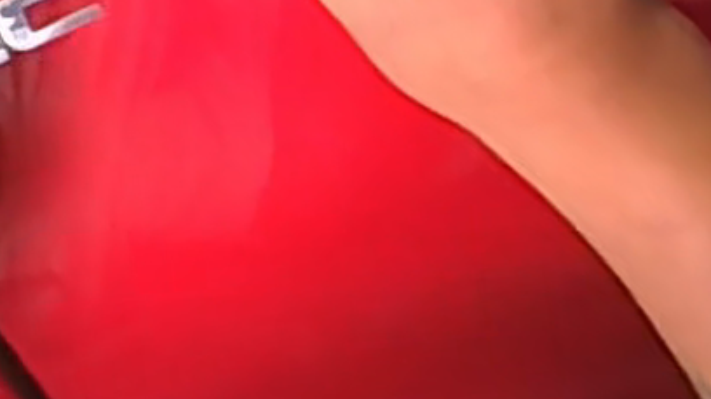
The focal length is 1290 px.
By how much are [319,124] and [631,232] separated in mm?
318

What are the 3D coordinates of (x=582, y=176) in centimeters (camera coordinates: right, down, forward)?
(6.0, -0.6, 34.6)

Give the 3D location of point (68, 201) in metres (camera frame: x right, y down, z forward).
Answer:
(-0.149, 0.001, 0.667)

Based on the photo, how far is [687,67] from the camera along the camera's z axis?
0.344 m

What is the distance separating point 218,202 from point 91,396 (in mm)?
131

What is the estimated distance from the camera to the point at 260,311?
0.693 metres

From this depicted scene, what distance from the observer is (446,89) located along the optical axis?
1.137 ft

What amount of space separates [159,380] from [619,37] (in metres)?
0.425

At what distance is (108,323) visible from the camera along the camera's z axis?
2.257 ft

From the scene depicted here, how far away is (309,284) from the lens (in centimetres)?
68.6

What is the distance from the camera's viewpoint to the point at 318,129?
2.132ft

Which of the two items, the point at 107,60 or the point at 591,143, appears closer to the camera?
the point at 591,143

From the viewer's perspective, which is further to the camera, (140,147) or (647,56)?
(140,147)

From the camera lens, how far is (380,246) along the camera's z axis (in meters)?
0.672

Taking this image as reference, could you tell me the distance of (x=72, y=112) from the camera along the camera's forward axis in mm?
653

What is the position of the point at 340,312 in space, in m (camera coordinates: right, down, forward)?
(-0.008, 0.061, 0.690)

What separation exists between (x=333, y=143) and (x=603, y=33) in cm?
32.4

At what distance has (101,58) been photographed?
0.646 m

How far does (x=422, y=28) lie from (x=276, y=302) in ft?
1.234

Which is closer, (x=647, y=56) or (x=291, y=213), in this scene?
(x=647, y=56)

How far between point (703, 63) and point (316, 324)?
1.249ft
